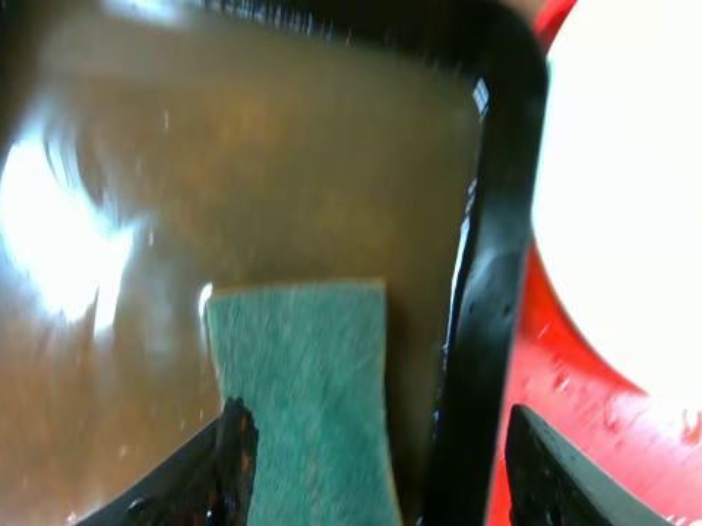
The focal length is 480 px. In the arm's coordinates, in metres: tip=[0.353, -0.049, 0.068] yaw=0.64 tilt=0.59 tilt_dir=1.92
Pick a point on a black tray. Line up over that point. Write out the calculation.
Black tray: pixel (465, 35)
Where the gripper would land: (342, 386)
Error right in the picture ≈ 0.040 m
Error up in the picture ≈ 0.120 m
Picture right, in the arm's axes = (cos(yaw), sin(yaw)) = (cos(0.64), sin(0.64)) = (0.802, 0.597)
Picture up, in the arm's axes = (-sin(yaw), cos(yaw)) = (-0.597, 0.802)
Move = error right * picture right + error up * picture up = 0.040 * (0.802, 0.597) + 0.120 * (-0.597, 0.802) = (-0.040, 0.120) m
Target = tip + move = (0.353, -0.049) + (-0.040, 0.120) = (0.313, 0.071) m
Distance to move = sqrt((-0.040)^2 + 0.120^2) = 0.126 m
Lined up before the move (within 0.02 m)? 0.126 >= 0.02, so no
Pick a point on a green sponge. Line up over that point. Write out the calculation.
Green sponge: pixel (297, 335)
Where the gripper would land: (342, 386)
Error right in the picture ≈ -0.015 m
Error up in the picture ≈ 0.016 m
Picture right, in the arm's axes = (cos(yaw), sin(yaw)) = (cos(0.64), sin(0.64)) = (0.802, 0.597)
Picture up, in the arm's axes = (-sin(yaw), cos(yaw)) = (-0.597, 0.802)
Move = error right * picture right + error up * picture up = -0.015 * (0.802, 0.597) + 0.016 * (-0.597, 0.802) = (-0.022, 0.004) m
Target = tip + move = (0.353, -0.049) + (-0.022, 0.004) = (0.331, -0.045) m
Distance to move = sqrt((-0.022)^2 + 0.004^2) = 0.022 m
Lined up before the move (within 0.02 m)? 0.022 >= 0.02, so no
